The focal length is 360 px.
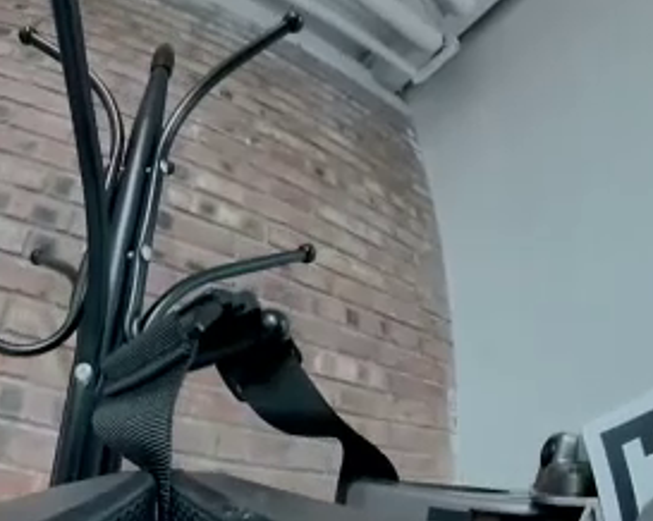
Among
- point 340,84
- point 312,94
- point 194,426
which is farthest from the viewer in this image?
point 340,84

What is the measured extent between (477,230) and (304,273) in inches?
26.17

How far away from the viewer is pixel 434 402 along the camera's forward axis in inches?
37.04

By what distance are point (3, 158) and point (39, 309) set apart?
27.6 centimetres

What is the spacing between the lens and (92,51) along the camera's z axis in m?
0.627

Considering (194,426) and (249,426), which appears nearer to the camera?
(194,426)

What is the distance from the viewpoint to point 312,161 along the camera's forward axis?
3.113 ft

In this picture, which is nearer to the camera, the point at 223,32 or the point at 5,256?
the point at 5,256

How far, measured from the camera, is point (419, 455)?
2.757 ft

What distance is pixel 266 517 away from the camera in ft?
0.253

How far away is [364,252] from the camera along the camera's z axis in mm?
946

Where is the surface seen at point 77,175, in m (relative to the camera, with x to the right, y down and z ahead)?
(-0.397, -0.158, 0.499)

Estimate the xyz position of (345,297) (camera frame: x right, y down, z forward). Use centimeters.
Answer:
(4.3, 8.0, 83.2)

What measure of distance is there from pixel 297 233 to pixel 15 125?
60.3 centimetres

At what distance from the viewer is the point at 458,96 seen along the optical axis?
1397mm

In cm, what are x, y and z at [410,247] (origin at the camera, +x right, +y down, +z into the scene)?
(23.7, -3.8, 110.9)

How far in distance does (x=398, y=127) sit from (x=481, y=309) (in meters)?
0.710

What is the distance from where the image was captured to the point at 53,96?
0.522m

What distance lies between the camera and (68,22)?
0.436 feet

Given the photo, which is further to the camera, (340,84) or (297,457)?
(340,84)

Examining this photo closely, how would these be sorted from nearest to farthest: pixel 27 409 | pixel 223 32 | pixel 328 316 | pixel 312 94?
pixel 27 409, pixel 328 316, pixel 223 32, pixel 312 94

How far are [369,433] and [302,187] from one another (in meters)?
0.561

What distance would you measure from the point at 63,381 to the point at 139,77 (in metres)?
0.661
